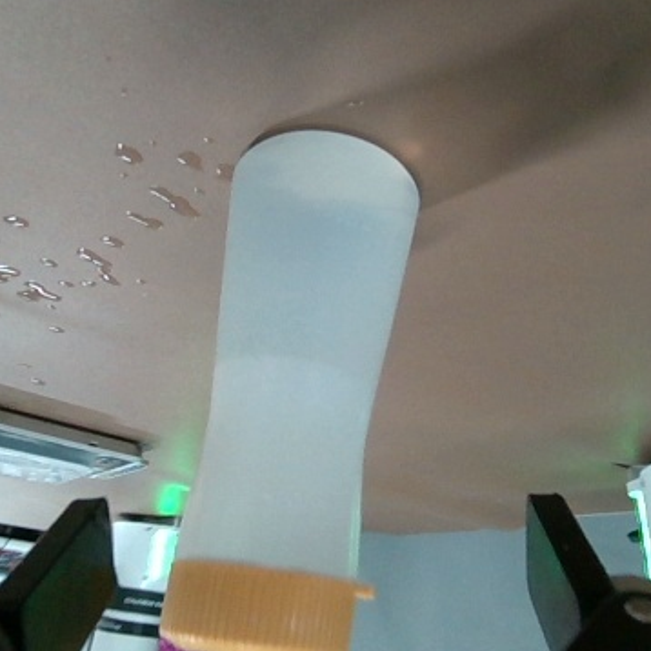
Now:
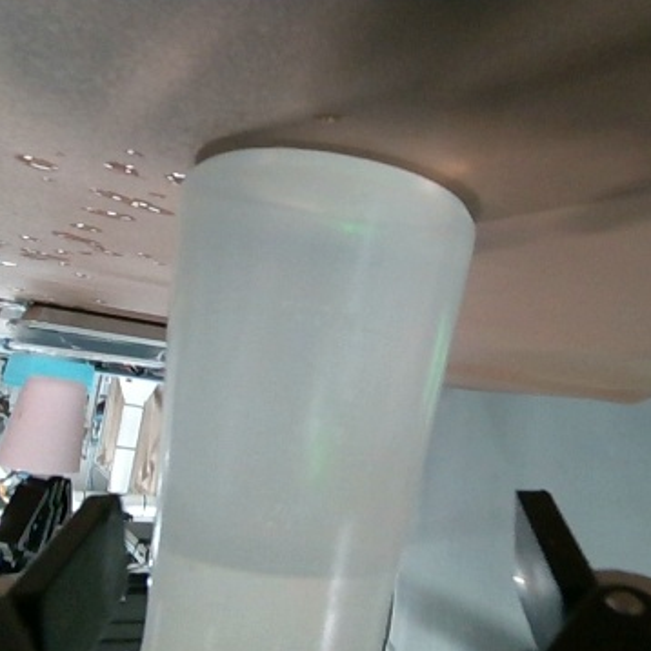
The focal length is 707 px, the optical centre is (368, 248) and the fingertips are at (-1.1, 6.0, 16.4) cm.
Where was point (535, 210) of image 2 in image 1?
[459, 191]
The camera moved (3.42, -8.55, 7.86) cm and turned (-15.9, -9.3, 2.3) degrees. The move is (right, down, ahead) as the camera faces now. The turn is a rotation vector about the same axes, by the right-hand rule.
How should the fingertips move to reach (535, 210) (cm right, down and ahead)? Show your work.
Match in image 1: (459, 191)
Lens distortion: small
With the camera's turn undone = (459, 191) rotated by (15.9, 9.3, -2.3) degrees = (583, -30)
Disparity in y = -30 - 210 = -240 px
Pixels from centre = -30 - 248 = -278 px
Depth = (focal length * move down - pixels from centre * move ahead) / disparity = (707 * (-8.55) - (-278) * 7.86) / (-240) = (-6044.85 - (-2185.08)) / (-240) = -3859.77 / (-240) = 16.1 cm
Right of the camera = (x - centre x) * depth / focal length = (535 - 368) * 16.1 / 707 = 3.8 cm
Down from the camera = (y - centre y) * depth / focal length = (210 - 248) * 16.1 / 707 = -0.9 cm
Offset = (right, down, depth) - fingertips = (3.8, -0.9, 16.1) - (-1.1, 6.0, 16.4) = (4.9, -6.9, -0.3) cm
Would closing now pinch that exact spot? no
